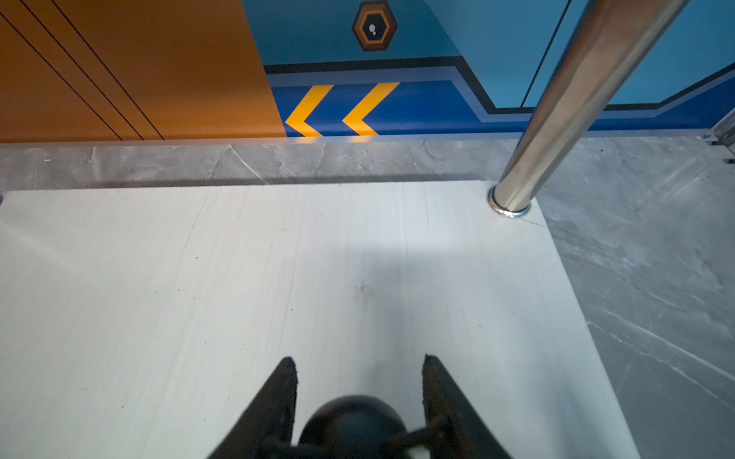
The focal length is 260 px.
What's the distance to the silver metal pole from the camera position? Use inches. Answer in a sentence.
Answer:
The picture puts the silver metal pole at a depth of 4.2 in.
